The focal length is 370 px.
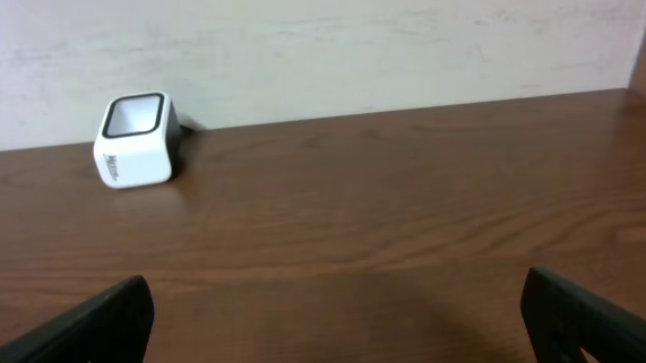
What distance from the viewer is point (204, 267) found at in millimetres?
346

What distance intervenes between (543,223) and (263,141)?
383 millimetres

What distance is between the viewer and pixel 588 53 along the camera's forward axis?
1.870 ft

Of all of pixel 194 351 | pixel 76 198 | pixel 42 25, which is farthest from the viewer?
pixel 42 25

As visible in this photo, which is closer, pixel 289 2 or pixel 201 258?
pixel 201 258

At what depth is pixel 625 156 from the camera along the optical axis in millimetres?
436

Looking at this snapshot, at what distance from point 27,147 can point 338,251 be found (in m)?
0.579

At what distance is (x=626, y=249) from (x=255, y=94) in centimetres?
49.8

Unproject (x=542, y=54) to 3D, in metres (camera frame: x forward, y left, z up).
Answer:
(0.567, -0.349, 0.201)

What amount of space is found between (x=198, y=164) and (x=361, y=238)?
0.904 feet

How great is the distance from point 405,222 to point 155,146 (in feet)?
1.011

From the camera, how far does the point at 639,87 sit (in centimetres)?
57.9

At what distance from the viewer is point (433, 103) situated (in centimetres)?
60.4

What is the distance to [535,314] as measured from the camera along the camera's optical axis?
8.9 centimetres

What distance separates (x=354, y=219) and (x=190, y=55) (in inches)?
14.10

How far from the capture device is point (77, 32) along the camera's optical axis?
51.5 centimetres

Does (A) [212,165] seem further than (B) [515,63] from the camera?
No

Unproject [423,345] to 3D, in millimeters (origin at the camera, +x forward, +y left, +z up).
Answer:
(260, -71, -116)

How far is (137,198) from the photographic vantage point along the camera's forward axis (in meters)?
0.457

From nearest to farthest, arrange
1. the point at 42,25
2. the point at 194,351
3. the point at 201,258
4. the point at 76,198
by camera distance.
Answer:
the point at 194,351 → the point at 201,258 → the point at 76,198 → the point at 42,25

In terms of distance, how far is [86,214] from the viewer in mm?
436

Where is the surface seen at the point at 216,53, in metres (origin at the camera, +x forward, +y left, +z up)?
(0.542, 0.158, 0.190)
